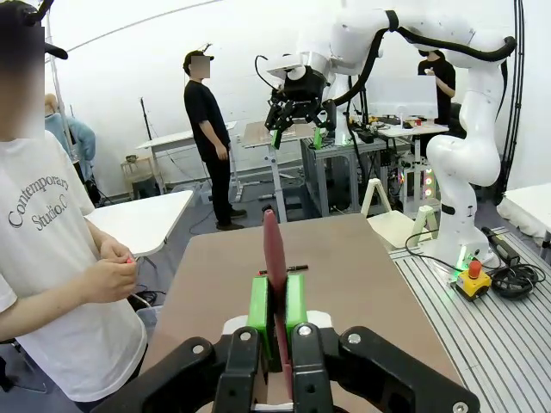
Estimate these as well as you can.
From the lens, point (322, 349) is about 98 mm away.
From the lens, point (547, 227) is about 815 mm away.
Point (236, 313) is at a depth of 686 mm.
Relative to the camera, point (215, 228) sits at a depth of 3206 mm.
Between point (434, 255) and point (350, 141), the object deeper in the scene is point (350, 141).
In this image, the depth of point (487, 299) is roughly 734 mm.
